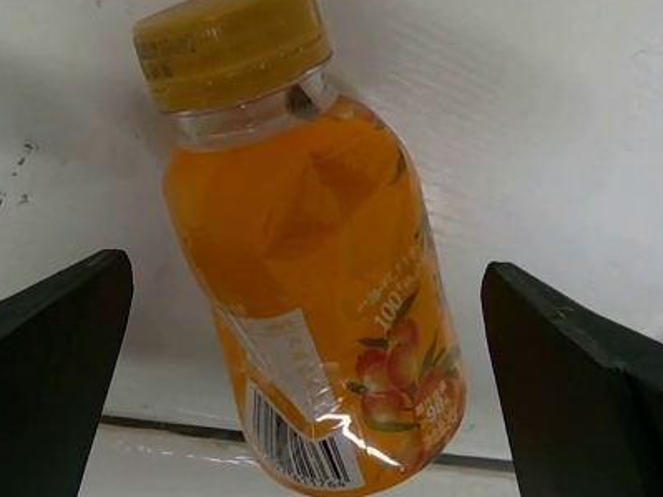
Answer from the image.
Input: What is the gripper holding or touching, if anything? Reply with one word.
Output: Nothing
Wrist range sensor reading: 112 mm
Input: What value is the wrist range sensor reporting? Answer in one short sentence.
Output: The wrist range sensor is reporting 112 mm.
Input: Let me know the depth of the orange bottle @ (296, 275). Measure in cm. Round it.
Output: 13 cm.
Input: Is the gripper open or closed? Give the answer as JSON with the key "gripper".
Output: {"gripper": "open"}
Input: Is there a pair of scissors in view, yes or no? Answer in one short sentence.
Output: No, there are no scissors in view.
